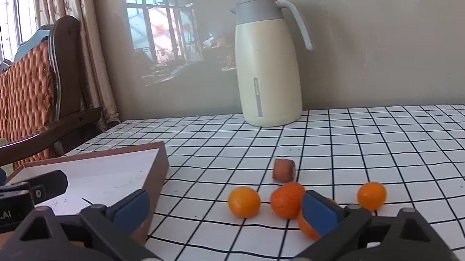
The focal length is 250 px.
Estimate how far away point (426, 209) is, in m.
0.197
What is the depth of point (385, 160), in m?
0.306
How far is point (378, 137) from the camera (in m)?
0.375
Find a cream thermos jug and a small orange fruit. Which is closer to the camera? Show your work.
Cream thermos jug: pixel (268, 71), depth ≈ 47.5 cm
Small orange fruit: pixel (243, 200), depth ≈ 25.4 cm
Comparison: 25.4 < 47.5
Answer: small orange fruit
